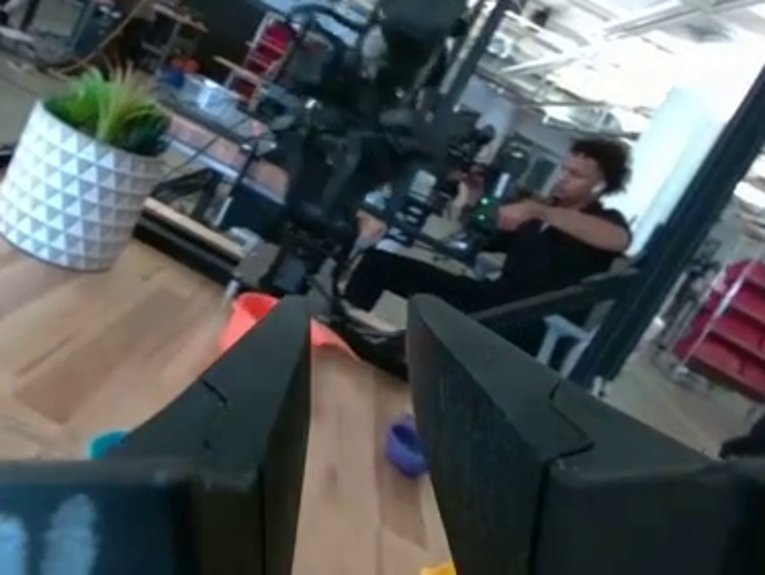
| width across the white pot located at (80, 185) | 13 cm |
